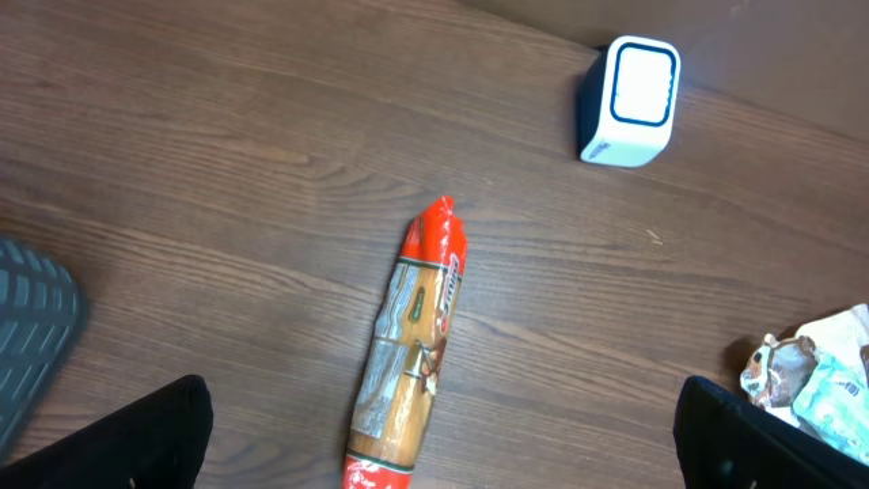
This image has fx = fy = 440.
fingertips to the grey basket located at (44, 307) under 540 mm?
Yes

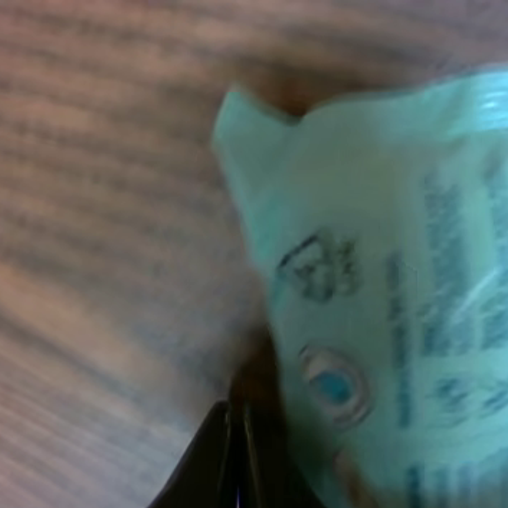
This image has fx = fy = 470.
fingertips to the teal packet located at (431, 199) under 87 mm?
Yes

